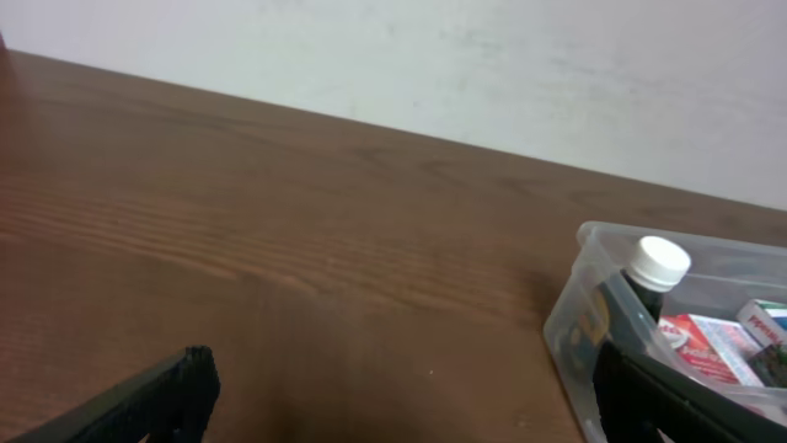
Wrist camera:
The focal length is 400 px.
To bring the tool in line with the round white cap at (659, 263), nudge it right.
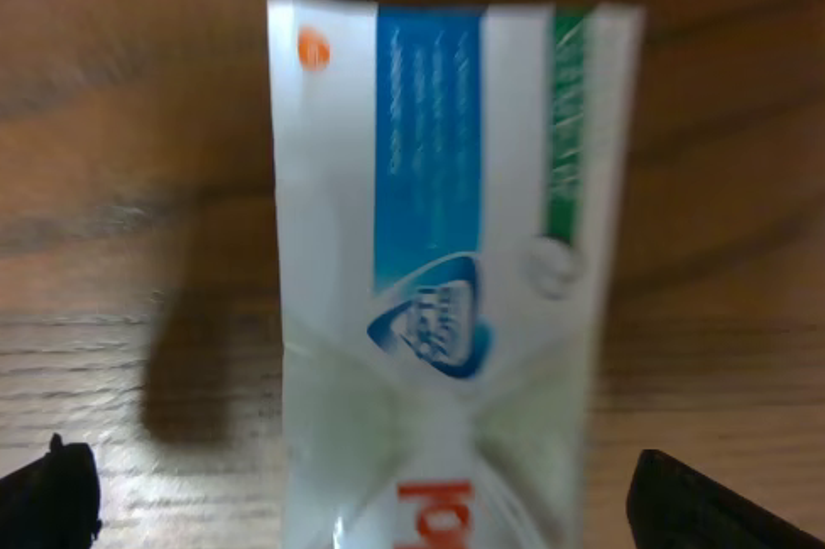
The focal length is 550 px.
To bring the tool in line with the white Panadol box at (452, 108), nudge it right.
